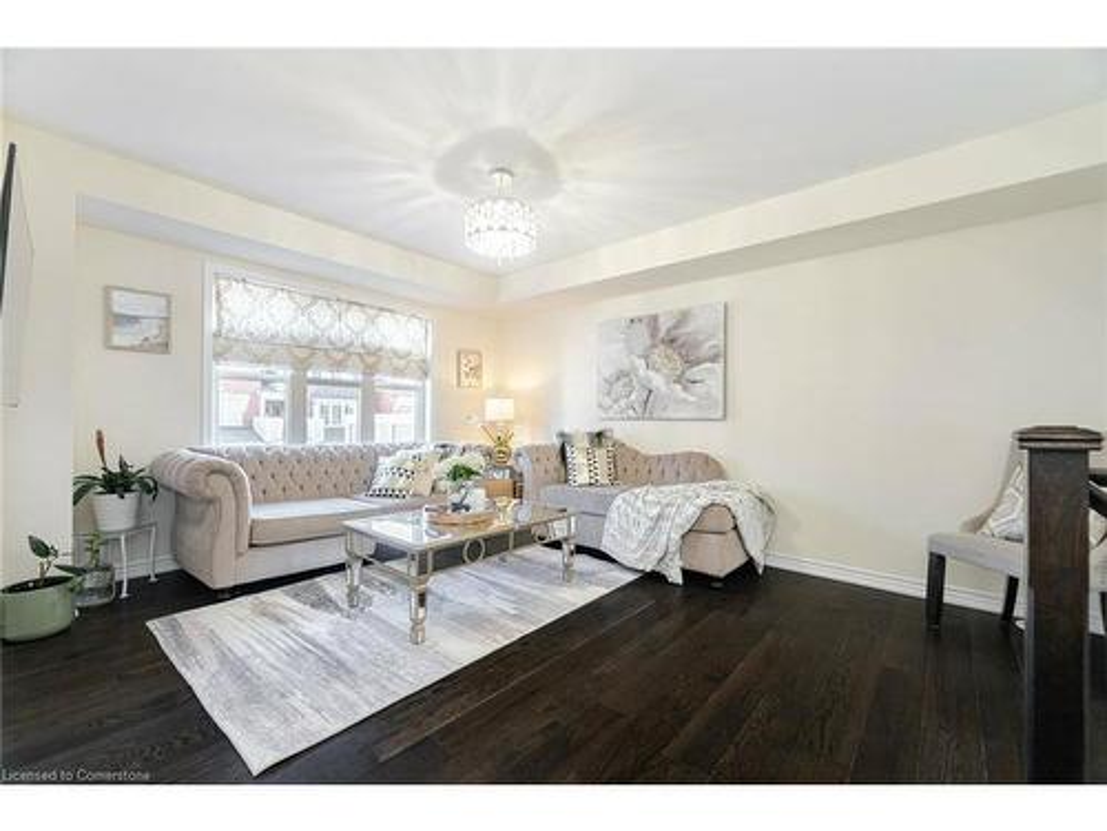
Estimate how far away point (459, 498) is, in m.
2.853
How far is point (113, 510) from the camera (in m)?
2.799
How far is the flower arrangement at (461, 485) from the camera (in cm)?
284.4
